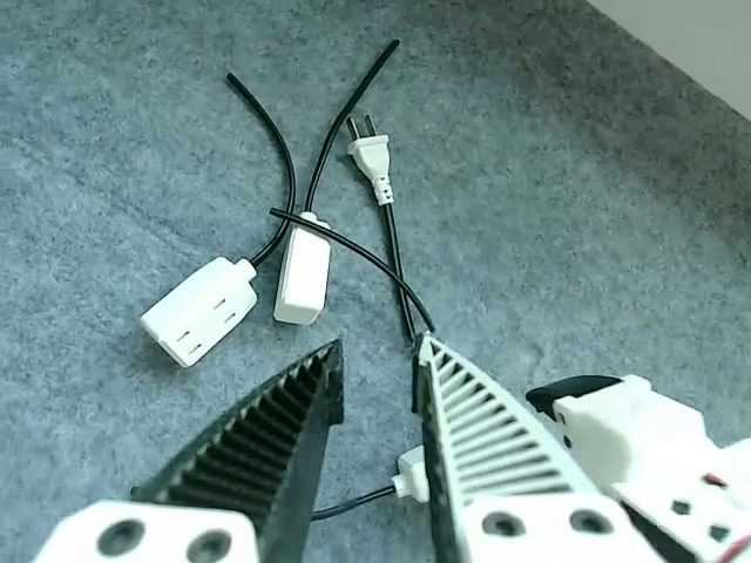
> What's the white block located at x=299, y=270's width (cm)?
around 2.2 cm
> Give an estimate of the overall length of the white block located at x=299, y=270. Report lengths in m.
around 0.047 m
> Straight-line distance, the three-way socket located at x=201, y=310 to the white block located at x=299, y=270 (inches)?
around 1.9 in
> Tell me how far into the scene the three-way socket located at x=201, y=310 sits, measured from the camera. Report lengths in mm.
around 245 mm
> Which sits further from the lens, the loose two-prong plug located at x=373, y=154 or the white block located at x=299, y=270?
the loose two-prong plug
